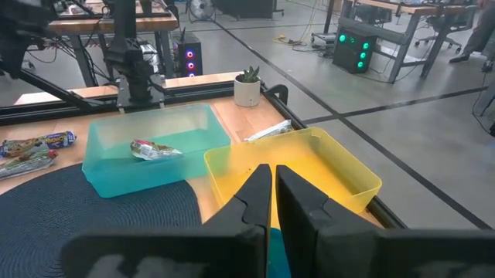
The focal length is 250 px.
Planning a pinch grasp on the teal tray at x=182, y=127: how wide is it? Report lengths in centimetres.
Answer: 25.8 centimetres, roughly.
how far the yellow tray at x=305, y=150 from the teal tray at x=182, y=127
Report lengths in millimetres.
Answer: approx 301 millimetres
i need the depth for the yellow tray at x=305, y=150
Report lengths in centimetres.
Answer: About 54.5 centimetres.
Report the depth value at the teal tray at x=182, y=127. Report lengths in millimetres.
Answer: The depth is 620 millimetres.
